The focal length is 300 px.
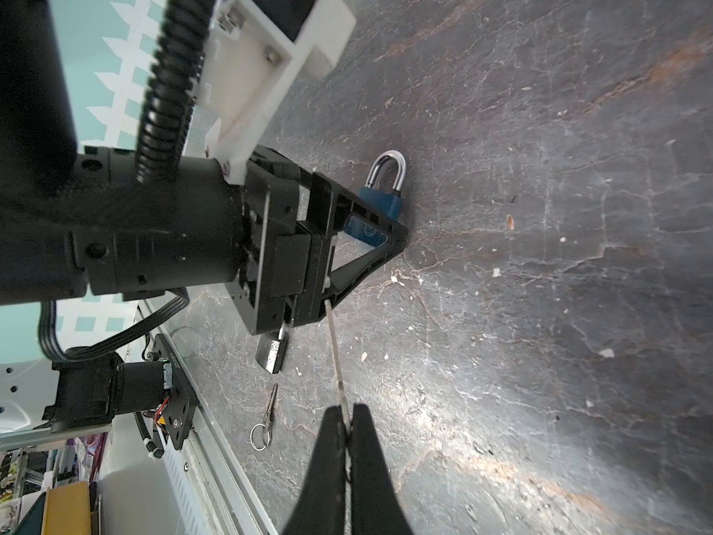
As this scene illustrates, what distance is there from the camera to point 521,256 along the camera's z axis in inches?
5.99

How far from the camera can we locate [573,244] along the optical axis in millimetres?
139

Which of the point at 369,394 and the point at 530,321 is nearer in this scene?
the point at 530,321

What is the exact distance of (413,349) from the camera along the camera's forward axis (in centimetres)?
18.7

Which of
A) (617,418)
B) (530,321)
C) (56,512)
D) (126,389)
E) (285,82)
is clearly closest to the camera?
(285,82)

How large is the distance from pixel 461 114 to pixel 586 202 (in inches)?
3.37

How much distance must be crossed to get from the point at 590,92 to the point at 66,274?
22.5cm

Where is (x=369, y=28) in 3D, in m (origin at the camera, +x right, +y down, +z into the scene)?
(0.011, -0.192, 0.252)

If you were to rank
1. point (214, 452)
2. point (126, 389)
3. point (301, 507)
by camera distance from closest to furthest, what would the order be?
point (301, 507)
point (214, 452)
point (126, 389)

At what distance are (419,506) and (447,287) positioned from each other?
11.4 cm

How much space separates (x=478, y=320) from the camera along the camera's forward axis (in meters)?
0.163

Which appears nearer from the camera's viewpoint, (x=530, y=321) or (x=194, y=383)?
(x=530, y=321)

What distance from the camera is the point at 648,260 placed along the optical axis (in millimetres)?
122

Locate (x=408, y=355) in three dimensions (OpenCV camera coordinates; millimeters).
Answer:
(32, 50, 188)

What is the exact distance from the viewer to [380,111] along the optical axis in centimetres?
23.1

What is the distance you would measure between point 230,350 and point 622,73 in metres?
0.376

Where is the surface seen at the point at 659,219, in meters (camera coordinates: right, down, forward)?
(0.118, -0.017, 0.121)

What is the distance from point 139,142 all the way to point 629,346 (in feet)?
0.646

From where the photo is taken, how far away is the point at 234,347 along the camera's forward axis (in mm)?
339

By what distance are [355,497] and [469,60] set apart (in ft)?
0.707

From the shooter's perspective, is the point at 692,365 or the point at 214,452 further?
the point at 214,452

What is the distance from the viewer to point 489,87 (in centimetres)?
17.4

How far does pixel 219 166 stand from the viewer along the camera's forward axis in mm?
129
